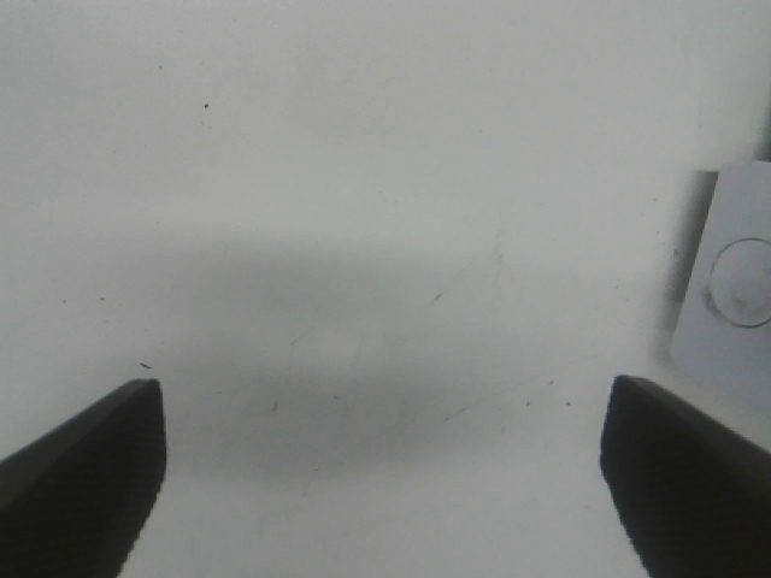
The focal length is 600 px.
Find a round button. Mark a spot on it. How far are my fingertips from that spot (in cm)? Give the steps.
Where the fingertips would meet: at (386, 422), depth ≈ 12.0 cm
Round button: at (740, 279), depth ≈ 25.0 cm
Forward = object depth - fingertip depth = 25.0 - 12.0 = 13.0 cm
Right of the fingertips ≈ 14.6 cm
Down from the fingertips ≈ -2.6 cm
Total distance = √(forward² + right² + down²) = √(13.0² + 14.6² + (-2.6)²) = 19.7 cm
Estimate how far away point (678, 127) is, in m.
0.273
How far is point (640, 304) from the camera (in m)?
0.292
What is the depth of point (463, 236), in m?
0.257
